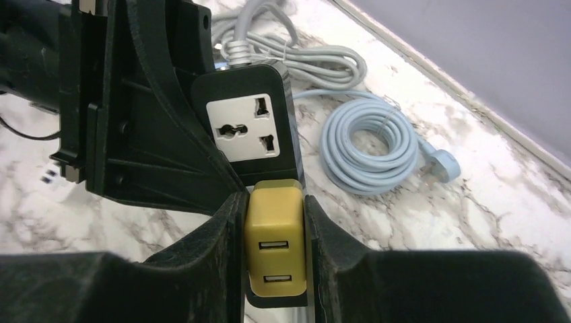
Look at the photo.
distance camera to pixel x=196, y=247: 8.1 cm
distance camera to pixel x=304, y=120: 37.6 cm
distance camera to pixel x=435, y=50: 38.2 cm
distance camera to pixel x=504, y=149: 35.0 cm
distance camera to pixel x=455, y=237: 31.9 cm
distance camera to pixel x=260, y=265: 12.2 cm
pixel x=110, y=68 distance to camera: 12.0 cm
